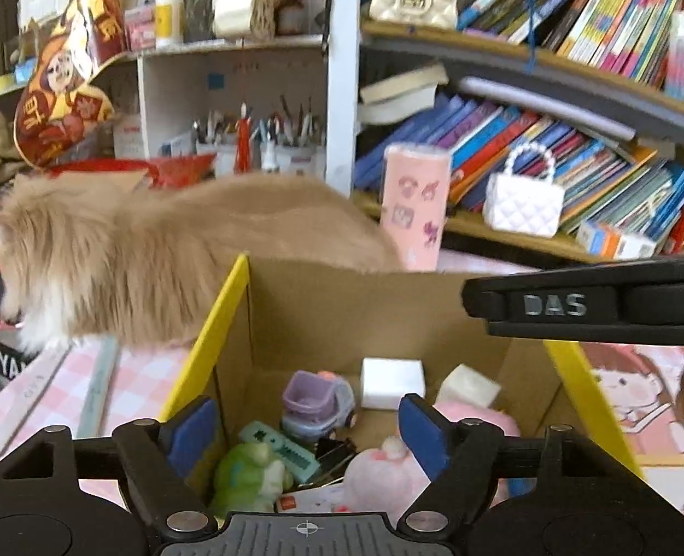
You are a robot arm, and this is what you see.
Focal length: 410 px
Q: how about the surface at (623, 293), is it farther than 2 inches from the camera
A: yes
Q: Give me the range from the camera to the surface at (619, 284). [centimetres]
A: 8.3 centimetres or so.
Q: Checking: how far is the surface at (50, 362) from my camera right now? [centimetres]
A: Close to 32.9 centimetres.
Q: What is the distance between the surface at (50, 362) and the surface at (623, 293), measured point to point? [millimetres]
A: Just about 445 millimetres.
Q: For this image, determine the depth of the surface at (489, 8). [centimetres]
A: Depth: 48.6 centimetres.
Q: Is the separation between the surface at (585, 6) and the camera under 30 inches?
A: yes
